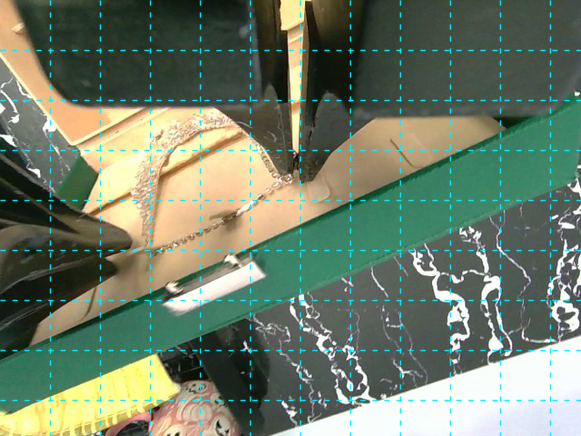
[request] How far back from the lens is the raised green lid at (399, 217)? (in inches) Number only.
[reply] 4.4
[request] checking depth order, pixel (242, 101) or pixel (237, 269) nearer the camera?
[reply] pixel (242, 101)
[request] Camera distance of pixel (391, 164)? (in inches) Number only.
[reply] 5.3
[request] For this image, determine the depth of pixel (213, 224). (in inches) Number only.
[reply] 6.3
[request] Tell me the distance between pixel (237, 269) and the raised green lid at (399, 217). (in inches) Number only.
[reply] 2.1
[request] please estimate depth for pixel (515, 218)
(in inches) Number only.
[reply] 13.0
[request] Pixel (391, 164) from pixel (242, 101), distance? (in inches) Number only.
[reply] 4.3
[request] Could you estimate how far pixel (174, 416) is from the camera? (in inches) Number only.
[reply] 12.9
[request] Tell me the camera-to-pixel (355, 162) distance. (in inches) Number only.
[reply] 5.8
